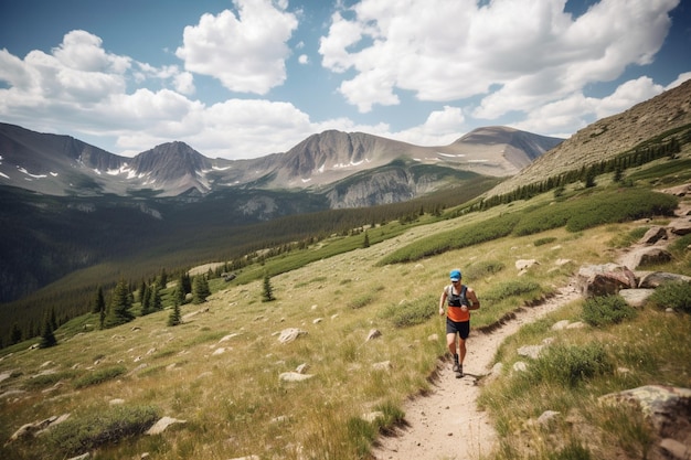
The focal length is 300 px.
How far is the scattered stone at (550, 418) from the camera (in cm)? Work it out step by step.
Edge pixels: (540, 424), (556, 411)
Actual span ≈ 36.0 cm
Span in the image = √((556 − 540)² + (424 − 411)²) = 21 px
Depth = focal length × actual span ÷ span in the image = 300 × 36.0 ÷ 21 = 514.3 cm
